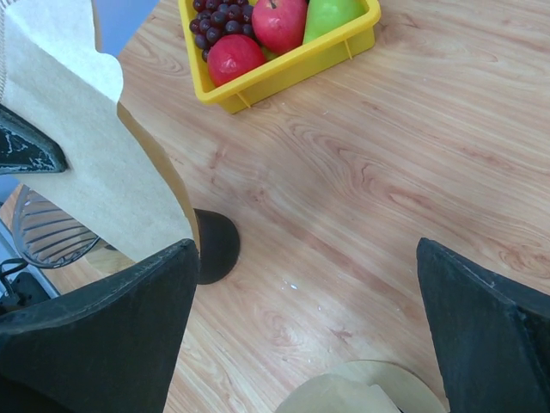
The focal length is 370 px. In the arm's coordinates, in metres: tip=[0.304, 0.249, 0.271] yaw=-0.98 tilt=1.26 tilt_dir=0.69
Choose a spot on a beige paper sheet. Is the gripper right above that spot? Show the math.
Beige paper sheet: at (52, 79)
Spot straight below the gripper: (380, 308)
Gap right in the picture ≈ -0.058 m
Gap up in the picture ≈ 0.044 m
Picture right, in the arm's axes = (cos(yaw), sin(yaw)) = (cos(-0.98), sin(-0.98)) = (0.557, -0.830)
Picture up, in the arm's axes = (-sin(yaw), cos(yaw)) = (0.830, 0.557)
Move = gap right × picture right + gap up × picture up = -0.058 × (0.557, -0.830) + 0.044 × (0.830, 0.557) = (0.004, 0.073) m
New position = tip + move = (0.304, 0.249) + (0.004, 0.073) = (0.308, 0.322) m
Length of the move = √(0.004² + 0.073²) = 0.073 m
Lined up (within 0.02 m)? 0.073 ≥ 0.02, so no
